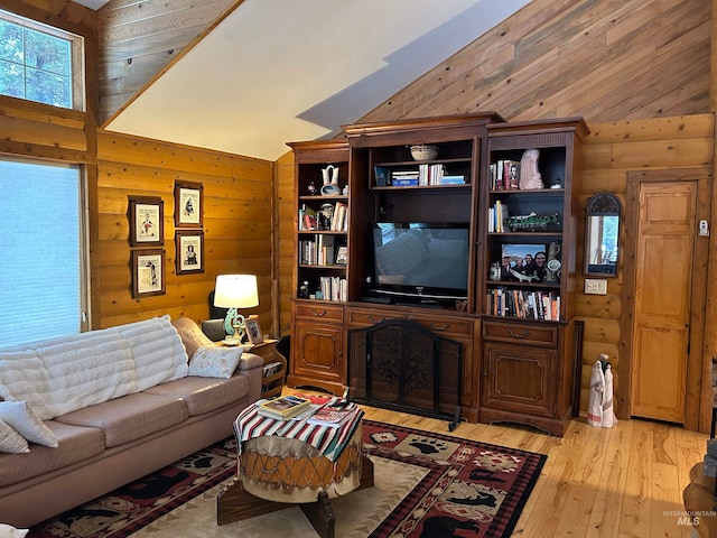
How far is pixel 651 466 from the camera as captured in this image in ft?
11.8

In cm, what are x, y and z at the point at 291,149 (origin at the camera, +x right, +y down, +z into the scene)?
(-68, -122, 574)

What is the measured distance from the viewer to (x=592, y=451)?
387 cm

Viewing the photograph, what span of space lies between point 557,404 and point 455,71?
301cm

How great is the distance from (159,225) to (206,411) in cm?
178

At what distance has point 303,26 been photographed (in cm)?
397

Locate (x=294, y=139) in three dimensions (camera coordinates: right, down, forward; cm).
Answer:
(-66, -132, 571)

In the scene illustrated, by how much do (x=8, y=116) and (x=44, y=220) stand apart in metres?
0.70

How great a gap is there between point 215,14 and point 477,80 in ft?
8.16

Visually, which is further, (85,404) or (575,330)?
(575,330)

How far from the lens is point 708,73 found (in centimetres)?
413

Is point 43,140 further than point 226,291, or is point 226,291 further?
point 226,291

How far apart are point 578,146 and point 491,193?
2.39 ft

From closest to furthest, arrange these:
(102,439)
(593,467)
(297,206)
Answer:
(102,439) → (593,467) → (297,206)

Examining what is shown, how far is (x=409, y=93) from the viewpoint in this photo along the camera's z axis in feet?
17.4

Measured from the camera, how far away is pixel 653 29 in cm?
431

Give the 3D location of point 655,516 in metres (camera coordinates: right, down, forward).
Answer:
(1.58, 1.31, 2.96)

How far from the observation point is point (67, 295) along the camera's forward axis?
4004mm

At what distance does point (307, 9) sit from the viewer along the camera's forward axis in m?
3.80

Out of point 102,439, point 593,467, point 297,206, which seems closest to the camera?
point 102,439

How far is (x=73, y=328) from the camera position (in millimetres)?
4059

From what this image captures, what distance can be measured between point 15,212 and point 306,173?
248 cm

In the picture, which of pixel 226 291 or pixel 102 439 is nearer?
pixel 102 439
